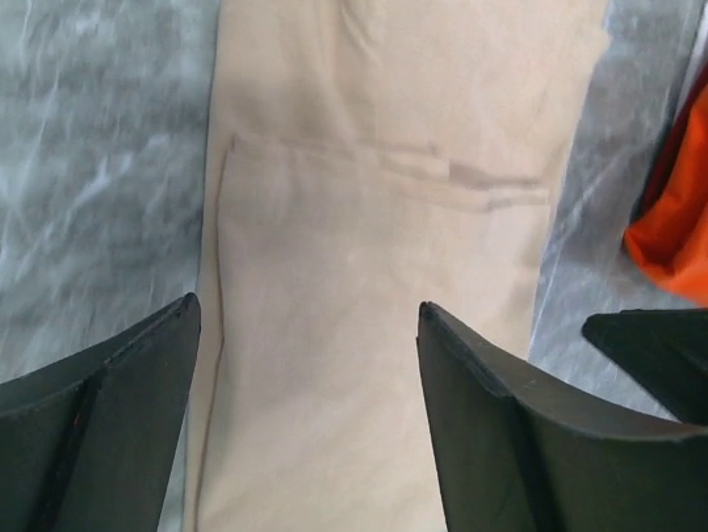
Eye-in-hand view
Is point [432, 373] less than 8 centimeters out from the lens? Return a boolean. false
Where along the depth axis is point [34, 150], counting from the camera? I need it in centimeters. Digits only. 16.4
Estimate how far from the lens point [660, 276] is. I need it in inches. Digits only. 16.0
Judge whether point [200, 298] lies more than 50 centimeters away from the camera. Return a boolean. false
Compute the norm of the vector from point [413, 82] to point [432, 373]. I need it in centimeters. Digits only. 17.4
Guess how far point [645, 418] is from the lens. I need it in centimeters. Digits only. 7.2
